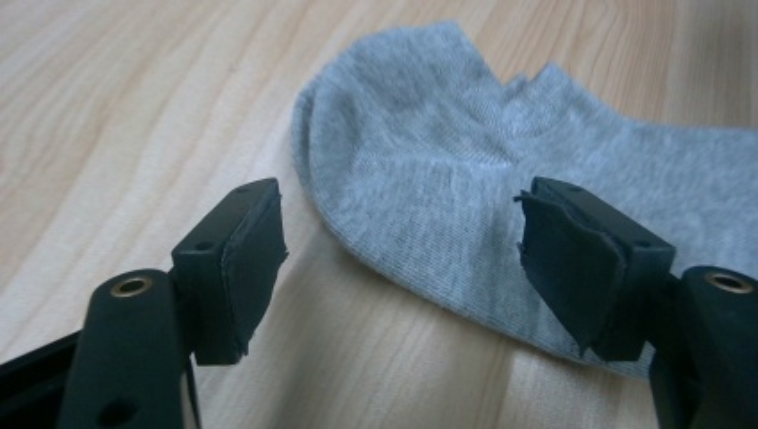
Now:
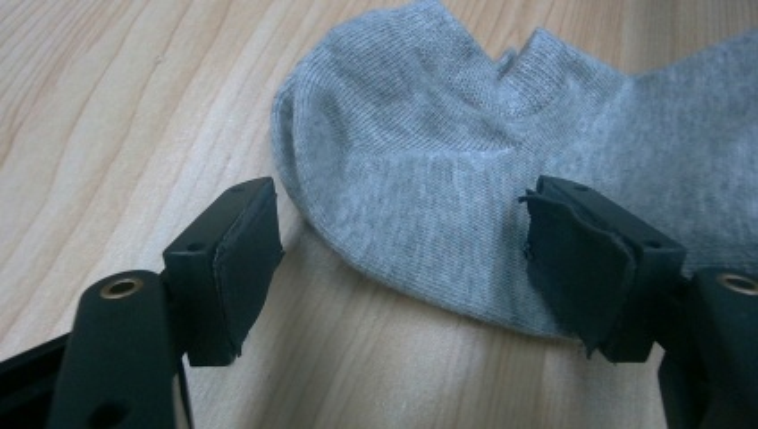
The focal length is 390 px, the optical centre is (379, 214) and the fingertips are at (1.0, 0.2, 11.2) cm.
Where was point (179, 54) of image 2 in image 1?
[251, 64]
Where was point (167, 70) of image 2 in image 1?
[240, 78]
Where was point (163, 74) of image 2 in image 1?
[237, 81]
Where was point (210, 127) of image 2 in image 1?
[278, 135]
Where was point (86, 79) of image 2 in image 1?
[167, 80]
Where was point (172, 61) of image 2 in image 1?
[245, 70]
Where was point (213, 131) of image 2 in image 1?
[280, 138]
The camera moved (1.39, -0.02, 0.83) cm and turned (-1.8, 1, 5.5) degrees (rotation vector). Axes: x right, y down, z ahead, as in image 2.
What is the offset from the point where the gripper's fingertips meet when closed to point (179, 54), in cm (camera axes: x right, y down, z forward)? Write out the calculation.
Same point in image 1: (251, 64)
Lens distortion: small
Without the rotation = (251, 64) rotated by (1.8, -1, -5.5) degrees = (227, 62)
Shift in x = 227 - 179 = 48 px
Pixels from centre = 227 - 379 = -152 px
Depth = (focal length * move right - pixels from centre * move ahead) / shift = (390 * 1.39 - (-152) * 0.83) / 48 = (542.1 - (-126.16)) / 48 = 668.26 / 48 = 13.9 cm
Right of the camera = (x - centre x) * depth / focal length = (179 - 379) * 13.9 / 390 = -7.1 cm
Down from the camera = (y - centre y) * depth / focal length = (54 - 214) * 13.9 / 390 = -5.7 cm
Offset = (right, down, depth) - fingertips = (-7.1, -5.7, 13.9) - (1.0, 0.2, 11.2) = (-8.1, -5.9, 2.7) cm
Is that point where the fingertips would close? no
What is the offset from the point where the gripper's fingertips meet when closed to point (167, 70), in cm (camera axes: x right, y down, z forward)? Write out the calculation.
Same point in image 1: (240, 78)
Lens distortion: small
Without the rotation = (240, 78) rotated by (1.8, -1, -5.5) degrees = (217, 78)
Shift in x = 217 - 167 = 50 px
Pixels from centre = 217 - 379 = -162 px
Depth = (focal length * move right - pixels from centre * move ahead) / shift = (390 * 1.39 - (-162) * 0.83) / 50 = (542.1 - (-134.46)) / 50 = 676.56 / 50 = 13.5 cm
Right of the camera = (x - centre x) * depth / focal length = (167 - 379) * 13.5 / 390 = -7.3 cm
Down from the camera = (y - centre y) * depth / focal length = (70 - 214) * 13.5 / 390 = -5.0 cm
Offset = (right, down, depth) - fingertips = (-7.3, -5.0, 13.5) - (1.0, 0.2, 11.2) = (-8.3, -5.2, 2.3) cm
Is that point where the fingertips would close? no
